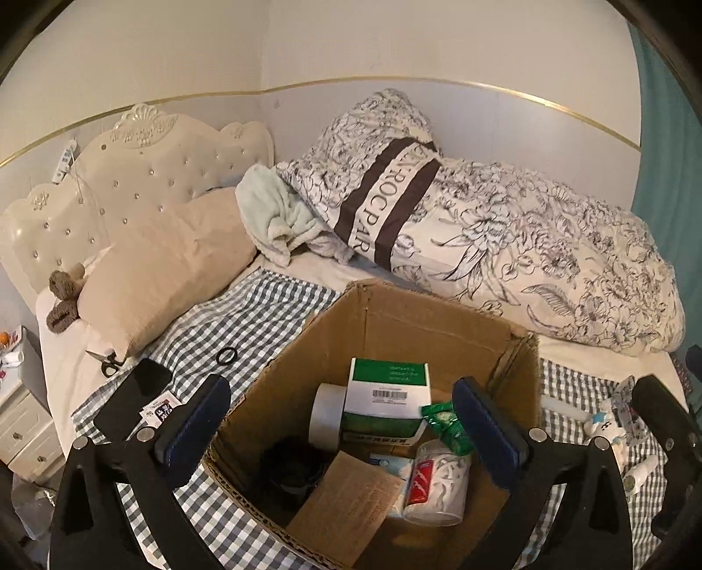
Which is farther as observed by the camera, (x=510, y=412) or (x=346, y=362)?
(x=346, y=362)

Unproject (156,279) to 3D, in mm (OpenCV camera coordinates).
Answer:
(-355, -43, 435)

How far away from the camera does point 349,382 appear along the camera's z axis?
11.21 inches

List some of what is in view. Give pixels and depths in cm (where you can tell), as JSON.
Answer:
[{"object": "phone", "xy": [132, 401], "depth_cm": 30.9}, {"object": "white jar", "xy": [439, 482], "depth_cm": 20.8}, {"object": "black ring", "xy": [227, 355]}, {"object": "brown card", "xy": [347, 504], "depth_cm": 19.8}, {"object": "open cardboard box", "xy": [439, 325], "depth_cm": 30.6}, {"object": "green packet", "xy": [448, 423], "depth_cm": 22.9}]

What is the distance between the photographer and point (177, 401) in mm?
330

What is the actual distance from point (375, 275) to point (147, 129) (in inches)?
47.39

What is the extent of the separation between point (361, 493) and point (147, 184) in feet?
4.28

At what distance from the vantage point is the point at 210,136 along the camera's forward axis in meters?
1.09

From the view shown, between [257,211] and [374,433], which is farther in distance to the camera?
[257,211]

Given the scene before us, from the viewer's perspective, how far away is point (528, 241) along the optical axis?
433 millimetres

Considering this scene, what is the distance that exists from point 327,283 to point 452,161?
0.60 meters

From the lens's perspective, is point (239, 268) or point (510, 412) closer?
point (510, 412)

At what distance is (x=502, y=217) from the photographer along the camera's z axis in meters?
0.46

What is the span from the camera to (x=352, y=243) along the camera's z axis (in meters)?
0.54

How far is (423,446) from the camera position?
10.00 inches

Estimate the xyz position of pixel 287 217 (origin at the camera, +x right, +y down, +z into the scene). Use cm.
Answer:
(-13.8, -21.6, 67.0)

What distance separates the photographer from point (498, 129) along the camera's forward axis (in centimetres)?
82.3

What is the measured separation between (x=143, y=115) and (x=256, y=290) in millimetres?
1097
